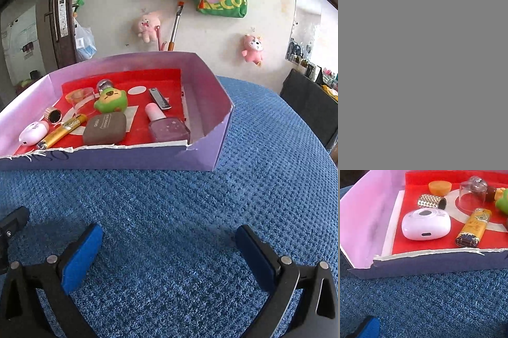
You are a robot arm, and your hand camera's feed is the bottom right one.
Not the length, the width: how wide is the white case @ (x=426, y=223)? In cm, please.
5.0 centimeters
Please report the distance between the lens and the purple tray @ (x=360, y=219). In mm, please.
133 millimeters
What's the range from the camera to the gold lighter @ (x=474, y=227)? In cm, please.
15.7 centimeters
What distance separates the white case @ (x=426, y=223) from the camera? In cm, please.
14.3 centimeters
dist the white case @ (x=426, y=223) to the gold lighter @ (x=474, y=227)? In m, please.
0.052 meters
